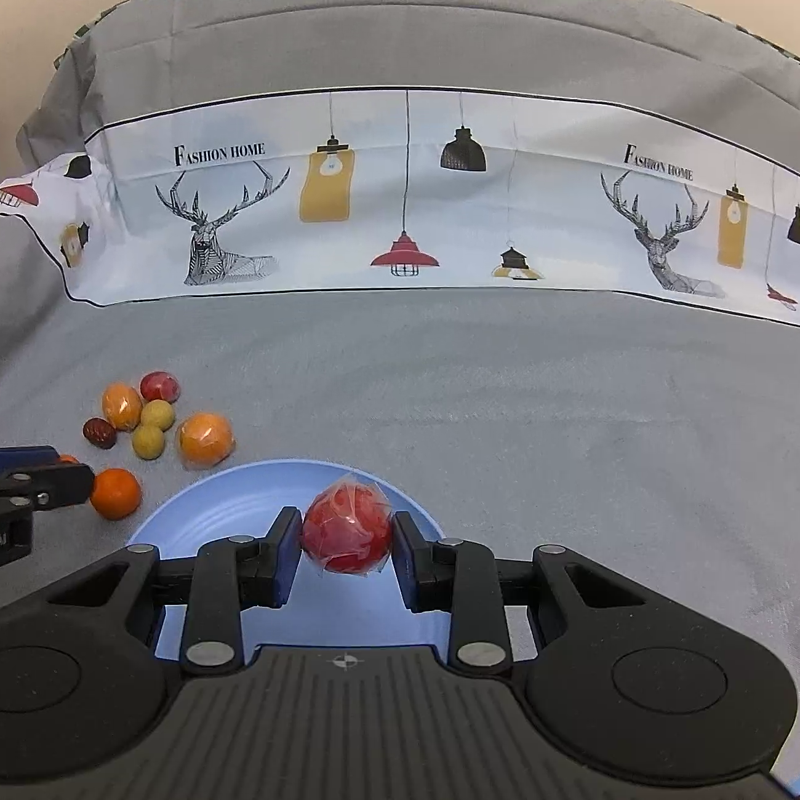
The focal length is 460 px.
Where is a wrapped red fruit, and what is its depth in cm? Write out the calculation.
Location: (348, 534)
Endpoints: (343, 573), (353, 478)
Size in the image = sqrt((353 - 343)**2 + (573 - 478)**2) = 96 px
Physical size ~ 2.9 cm
Depth = focal length * physical size / size in the image = 460 * 2.9 / 96 = 13.9 cm
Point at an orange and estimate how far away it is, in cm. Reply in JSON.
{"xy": [116, 493], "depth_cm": 28.4}
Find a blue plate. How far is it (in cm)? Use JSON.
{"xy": [204, 524], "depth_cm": 27.7}
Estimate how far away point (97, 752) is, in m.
0.04
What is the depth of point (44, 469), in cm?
15.2
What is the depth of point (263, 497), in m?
0.29
